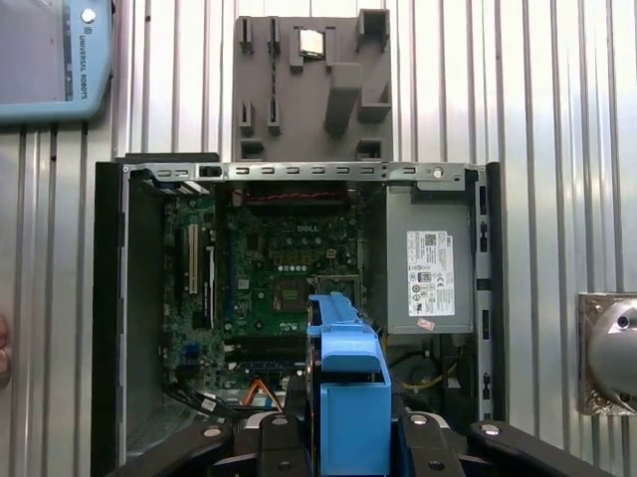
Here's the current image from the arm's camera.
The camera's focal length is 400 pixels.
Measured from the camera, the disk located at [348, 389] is 12.0 centimeters away.
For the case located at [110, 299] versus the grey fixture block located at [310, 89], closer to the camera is the case.
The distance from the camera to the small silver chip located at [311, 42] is 51.5 centimeters.
